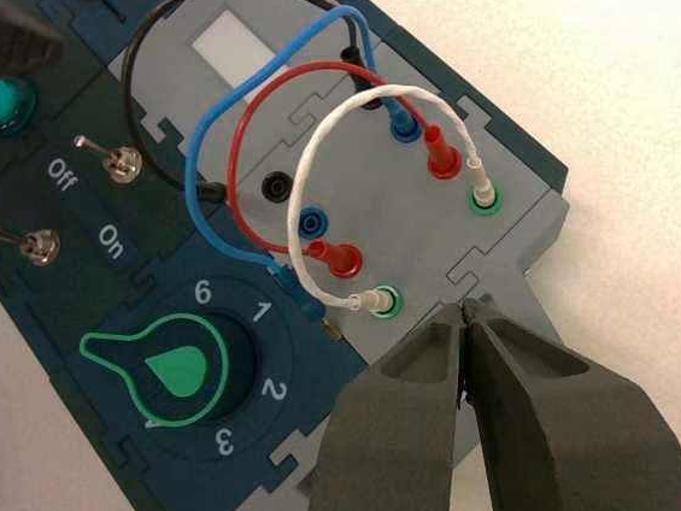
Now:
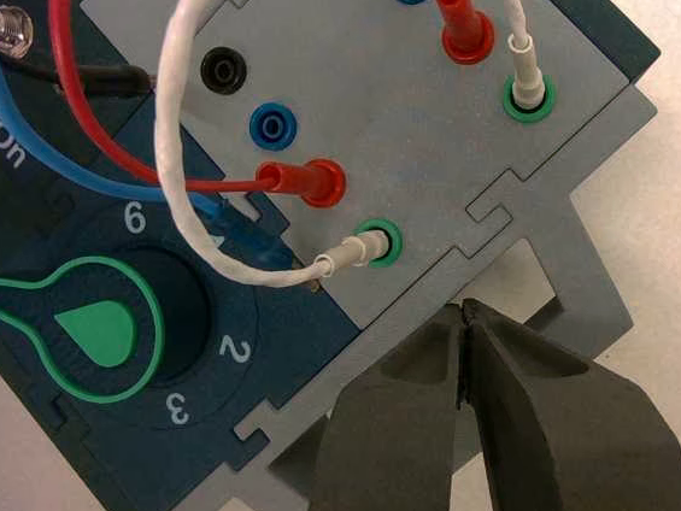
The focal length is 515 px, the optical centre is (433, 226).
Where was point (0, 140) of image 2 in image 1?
[105, 239]
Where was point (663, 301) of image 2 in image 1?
[609, 363]
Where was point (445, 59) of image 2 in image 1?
[430, 176]
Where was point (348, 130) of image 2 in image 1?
[364, 224]
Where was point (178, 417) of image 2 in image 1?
[225, 449]
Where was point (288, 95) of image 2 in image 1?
[323, 202]
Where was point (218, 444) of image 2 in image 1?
[256, 470]
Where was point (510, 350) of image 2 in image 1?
on the gripper
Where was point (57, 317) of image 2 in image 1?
[146, 361]
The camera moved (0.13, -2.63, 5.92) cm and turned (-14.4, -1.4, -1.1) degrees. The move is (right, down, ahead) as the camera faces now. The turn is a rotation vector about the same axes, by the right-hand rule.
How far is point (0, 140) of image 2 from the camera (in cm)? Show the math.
Same point in image 1: (105, 239)
Lens distortion: small
Corrected for the turn = (105, 239) rotated by (14.4, 1.4, 1.1) degrees = (115, 102)
Parallax in x = 115 - 0 = 115 px
Pixels from centre = 115 - 433 = -318 px
Depth = (focal length * move right - pixels from centre * move ahead) / parallax = (515 * 0.13 - (-318) * 5.92) / 115 = (66.95 - (-1882.56)) / 115 = 1949.51 / 115 = 17.0 cm
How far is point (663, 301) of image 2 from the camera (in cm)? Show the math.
Same point in image 1: (609, 363)
Lens distortion: small
Corrected for the turn = (609, 363) rotated by (14.4, 1.4, 1.1) degrees = (615, 234)
Parallax in y = 234 - 301 = -67 px
Pixels from centre = 234 - 226 = 8 px
Depth = (focal length * move down - pixels from centre * move ahead) / parallax = (515 * (-2.63) - 8 * 5.92) / (-67) = (-1354.45 - 47.36) / (-67) = -1401.81 / (-67) = 20.9 cm
